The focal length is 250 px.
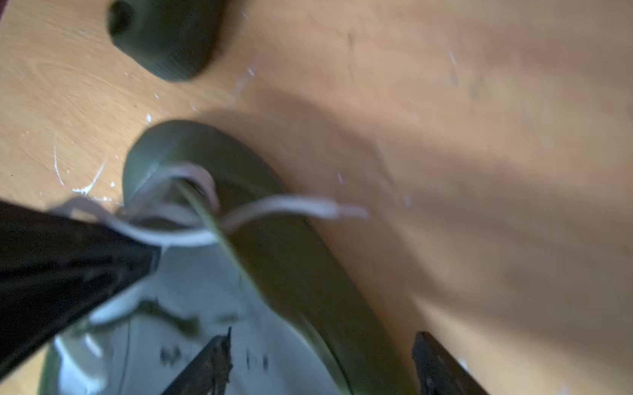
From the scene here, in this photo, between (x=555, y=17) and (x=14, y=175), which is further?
(x=14, y=175)

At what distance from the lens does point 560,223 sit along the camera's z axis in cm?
13.4

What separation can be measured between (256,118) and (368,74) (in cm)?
9.0

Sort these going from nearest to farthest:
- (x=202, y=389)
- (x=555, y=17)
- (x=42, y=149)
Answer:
(x=202, y=389) < (x=555, y=17) < (x=42, y=149)

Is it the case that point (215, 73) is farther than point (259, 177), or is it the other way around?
point (215, 73)

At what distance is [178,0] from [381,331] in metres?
0.251

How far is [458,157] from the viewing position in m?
0.153

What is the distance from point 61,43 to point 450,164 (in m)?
0.445

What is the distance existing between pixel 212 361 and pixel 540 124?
19.3cm

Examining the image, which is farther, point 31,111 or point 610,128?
point 31,111

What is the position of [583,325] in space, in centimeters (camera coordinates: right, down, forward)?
(13.1, 5.9, 12.5)

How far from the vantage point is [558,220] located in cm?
13.4

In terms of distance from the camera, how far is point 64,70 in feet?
0.970

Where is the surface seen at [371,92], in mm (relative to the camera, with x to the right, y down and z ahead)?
(38, -67, 176)

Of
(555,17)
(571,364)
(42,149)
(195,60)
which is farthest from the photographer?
(42,149)

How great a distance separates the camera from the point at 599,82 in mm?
138

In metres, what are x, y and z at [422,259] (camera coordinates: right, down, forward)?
(0.063, 0.035, 0.151)

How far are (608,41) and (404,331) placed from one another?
0.605 feet

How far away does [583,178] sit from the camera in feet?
0.439

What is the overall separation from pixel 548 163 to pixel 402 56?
10.4 centimetres

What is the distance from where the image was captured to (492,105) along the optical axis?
0.499 feet

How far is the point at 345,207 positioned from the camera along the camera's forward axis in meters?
0.170

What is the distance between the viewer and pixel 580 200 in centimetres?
13.3
